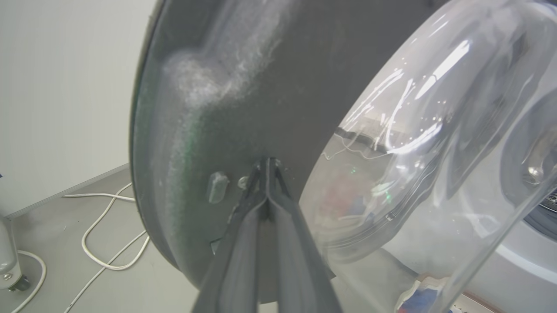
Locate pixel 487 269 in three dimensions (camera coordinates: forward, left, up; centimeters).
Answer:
(43.4, -45.6, -25.8)

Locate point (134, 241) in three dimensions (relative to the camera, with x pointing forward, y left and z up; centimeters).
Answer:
(65.9, 44.7, -28.6)

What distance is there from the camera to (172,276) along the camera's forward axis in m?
0.568

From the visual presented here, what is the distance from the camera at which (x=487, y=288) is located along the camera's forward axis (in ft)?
1.475

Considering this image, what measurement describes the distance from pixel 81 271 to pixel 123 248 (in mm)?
116

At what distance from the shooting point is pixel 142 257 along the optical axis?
2.022ft

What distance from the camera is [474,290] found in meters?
0.468

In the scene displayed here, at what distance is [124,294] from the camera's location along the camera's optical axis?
0.535 m

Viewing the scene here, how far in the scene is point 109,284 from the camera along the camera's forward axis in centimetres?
55.4

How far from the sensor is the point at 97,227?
0.695m

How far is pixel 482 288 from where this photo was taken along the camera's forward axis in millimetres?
456

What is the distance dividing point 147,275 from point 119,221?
0.828 feet

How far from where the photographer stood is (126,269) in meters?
0.589

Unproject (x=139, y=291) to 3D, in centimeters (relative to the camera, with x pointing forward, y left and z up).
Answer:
(54.3, 36.0, -37.0)
